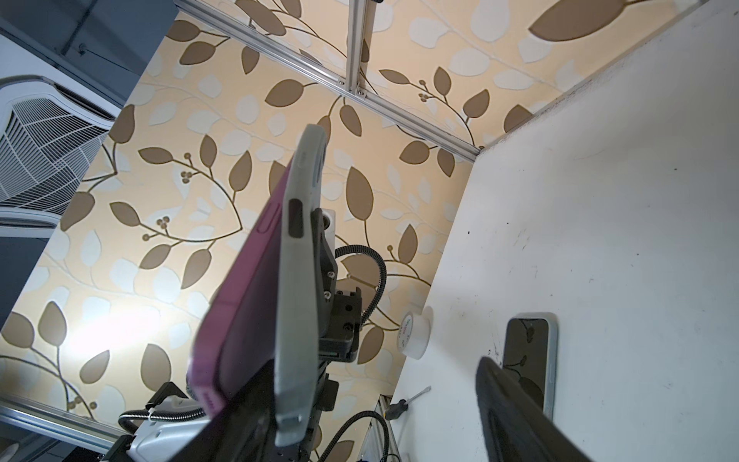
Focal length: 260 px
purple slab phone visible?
yes

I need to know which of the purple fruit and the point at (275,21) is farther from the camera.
I don't see a purple fruit.

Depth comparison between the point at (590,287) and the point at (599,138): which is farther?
the point at (599,138)

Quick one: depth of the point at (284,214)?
roughly 98mm

